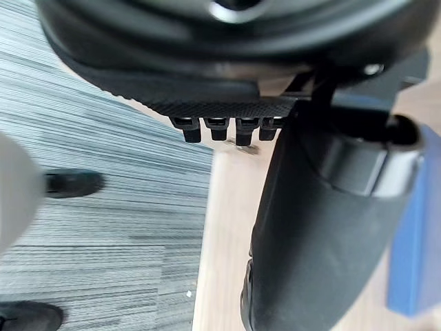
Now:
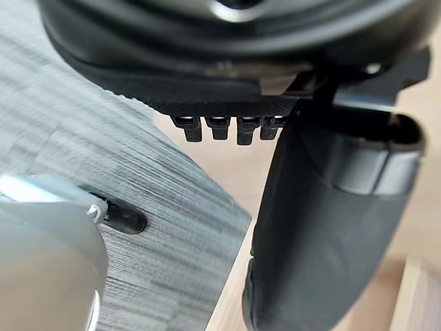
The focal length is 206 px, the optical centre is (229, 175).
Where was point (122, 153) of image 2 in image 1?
[34, 116]
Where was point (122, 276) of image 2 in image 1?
[95, 241]
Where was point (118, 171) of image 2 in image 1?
[38, 137]
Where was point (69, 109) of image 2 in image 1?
out of view
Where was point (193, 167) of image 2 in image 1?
[128, 112]
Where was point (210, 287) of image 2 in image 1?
[192, 225]
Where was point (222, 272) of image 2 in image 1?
[200, 208]
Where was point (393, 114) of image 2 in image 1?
on the gripper
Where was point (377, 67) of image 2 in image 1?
on the gripper
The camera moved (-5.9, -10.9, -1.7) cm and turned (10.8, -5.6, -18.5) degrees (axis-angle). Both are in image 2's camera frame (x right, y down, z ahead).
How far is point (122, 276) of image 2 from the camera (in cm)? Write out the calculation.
In image 1: (95, 241)
Lens distortion: small
With the camera's turn undone = (95, 241) rotated by (-10.8, 5.6, 18.5) degrees = (95, 236)
Disparity in y = 236 - 276 = -40 px
Pixels from centre = 236 - 175 = 61 px
Depth = (focal length * move down - pixels from centre * move ahead) / disparity = (206 * (-10.9) - 61 * (-1.7)) / (-40) = (-2245.4 - (-103.7)) / (-40) = -2141.7 / (-40) = 53.5 cm
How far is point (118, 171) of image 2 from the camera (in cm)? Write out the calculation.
In image 1: (38, 137)
Lens distortion: small
With the camera's turn undone = (38, 137) rotated by (-10.8, 5.6, 18.5) degrees = (92, 128)
Disparity in y = 128 - 171 = -43 px
Pixels from centre = 128 - 175 = -47 px
Depth = (focal length * move down - pixels from centre * move ahead) / disparity = (206 * (-10.9) - (-47) * (-1.7)) / (-43) = (-2245.4 - 79.9) / (-43) = -2325.3 / (-43) = 54.1 cm
